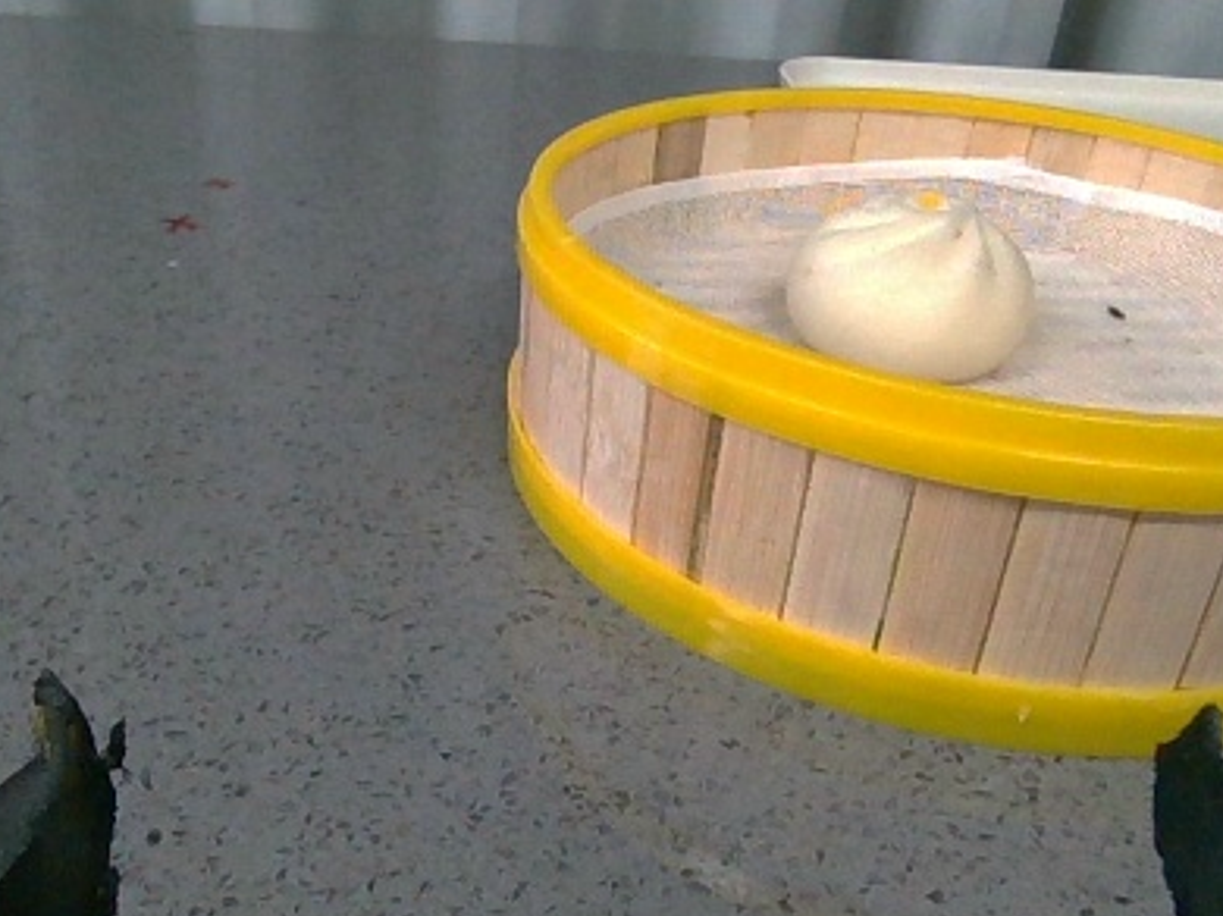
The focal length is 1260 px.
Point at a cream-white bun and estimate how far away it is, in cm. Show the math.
Pixel: (910, 290)
Opposite edges: (796, 254), (1033, 313)
Apparent size = √((1033 − 796)² + (313 − 254)²) = 244 px
Actual size ≈ 5.6 cm
Depth = focal length × actual size / apparent size = 1260 × 5.6 / 244 = 28.9 cm
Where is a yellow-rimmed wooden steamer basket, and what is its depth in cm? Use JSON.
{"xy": [983, 563], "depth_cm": 20.8}
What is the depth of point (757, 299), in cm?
33.0
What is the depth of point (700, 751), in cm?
22.2
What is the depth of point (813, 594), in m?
0.224
